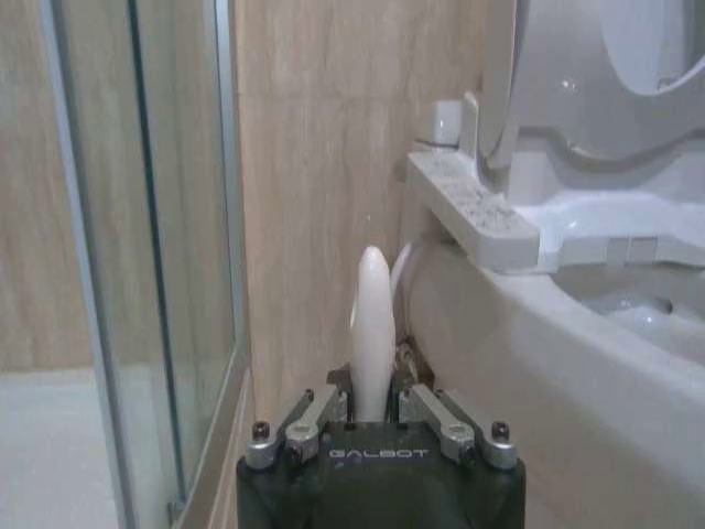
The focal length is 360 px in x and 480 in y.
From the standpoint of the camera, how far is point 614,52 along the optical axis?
516 millimetres

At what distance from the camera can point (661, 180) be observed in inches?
20.95

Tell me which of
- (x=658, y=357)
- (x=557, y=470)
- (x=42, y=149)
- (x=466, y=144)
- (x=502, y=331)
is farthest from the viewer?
(x=42, y=149)

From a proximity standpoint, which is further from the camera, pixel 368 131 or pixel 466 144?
pixel 368 131

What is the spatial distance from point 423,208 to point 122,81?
1.460 feet

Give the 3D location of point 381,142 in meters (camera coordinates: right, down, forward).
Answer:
(0.062, -0.204, 0.780)

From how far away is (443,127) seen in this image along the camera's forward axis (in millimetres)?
639

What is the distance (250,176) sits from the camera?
74.6cm

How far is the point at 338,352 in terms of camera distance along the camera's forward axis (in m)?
0.809

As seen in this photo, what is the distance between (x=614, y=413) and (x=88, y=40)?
0.510 m

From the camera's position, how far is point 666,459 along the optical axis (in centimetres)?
28.7

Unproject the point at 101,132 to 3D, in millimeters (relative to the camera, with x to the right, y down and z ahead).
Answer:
(-194, -78, 276)

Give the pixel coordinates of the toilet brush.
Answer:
(372, 331)

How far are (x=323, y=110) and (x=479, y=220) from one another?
481mm

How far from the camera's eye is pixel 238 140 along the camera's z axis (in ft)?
2.362

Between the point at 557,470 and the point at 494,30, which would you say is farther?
the point at 494,30

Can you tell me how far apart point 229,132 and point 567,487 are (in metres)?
0.669

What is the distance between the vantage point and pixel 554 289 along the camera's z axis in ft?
1.433
